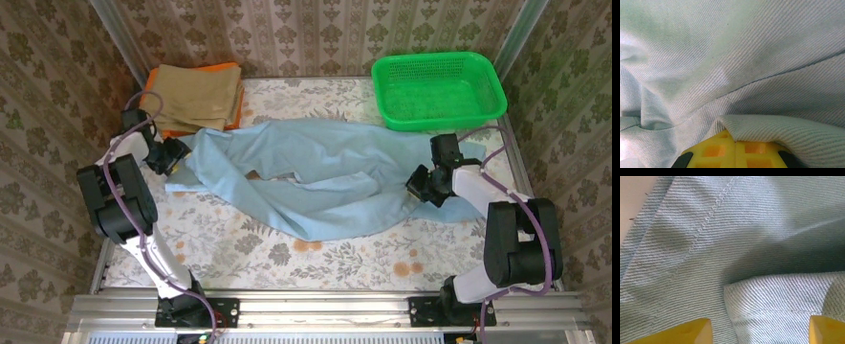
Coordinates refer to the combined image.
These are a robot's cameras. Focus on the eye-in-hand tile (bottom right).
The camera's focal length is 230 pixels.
The off-center distance of the trousers @ (799, 303) from the gripper centerline is 18 millimeters right.
The gripper's remaining advance to be level with the trousers @ (799, 303) is 11 millimeters.
